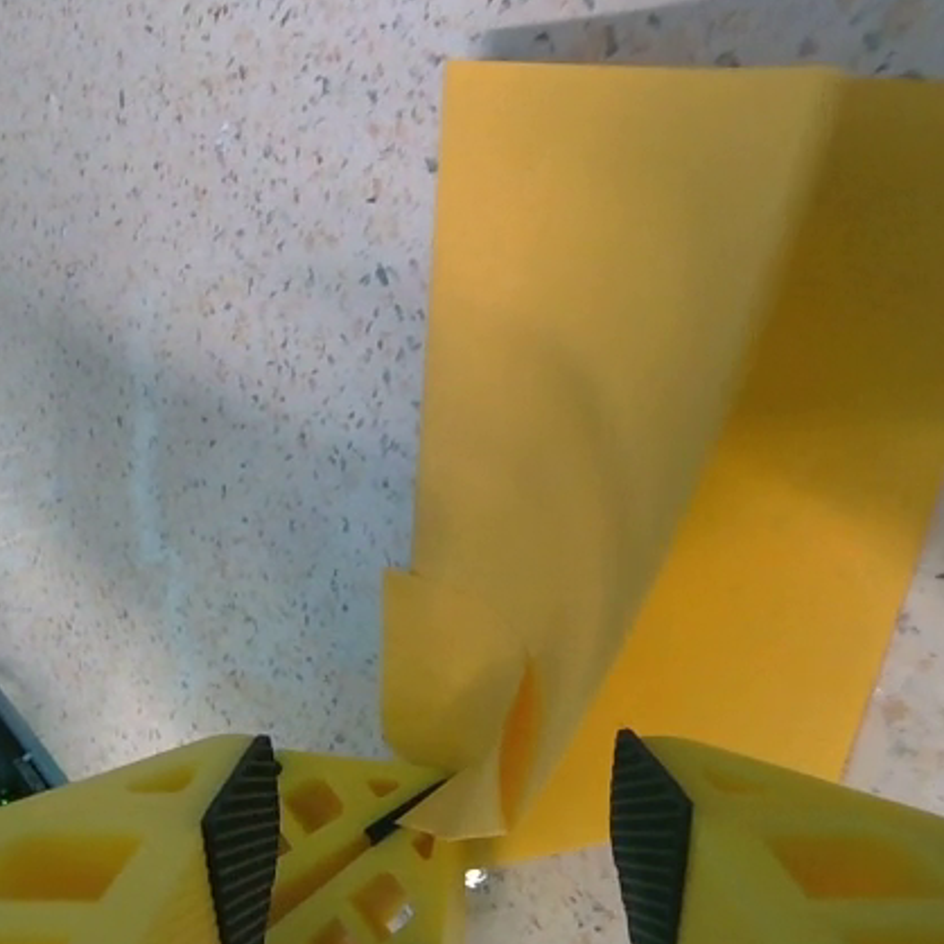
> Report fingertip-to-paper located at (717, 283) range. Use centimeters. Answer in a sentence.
The paper is located 8.0 cm from the end effector's fingertips.
